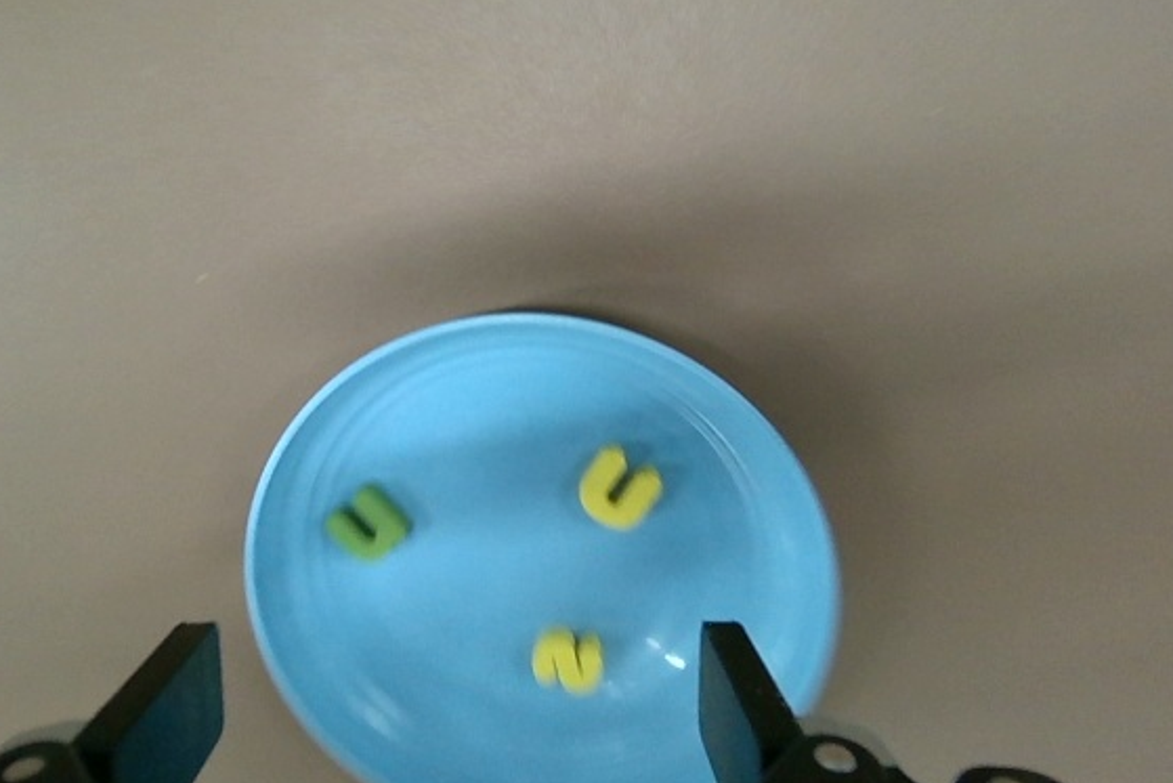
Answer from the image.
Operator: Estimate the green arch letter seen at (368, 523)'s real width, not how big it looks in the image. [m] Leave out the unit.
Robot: 0.024
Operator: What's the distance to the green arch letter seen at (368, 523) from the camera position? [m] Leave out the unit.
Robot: 0.289
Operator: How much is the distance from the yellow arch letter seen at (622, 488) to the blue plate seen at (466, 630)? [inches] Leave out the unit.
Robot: 3.2
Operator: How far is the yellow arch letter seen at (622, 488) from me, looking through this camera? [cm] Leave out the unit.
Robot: 27.4
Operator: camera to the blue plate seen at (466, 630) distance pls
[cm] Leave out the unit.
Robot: 29.5
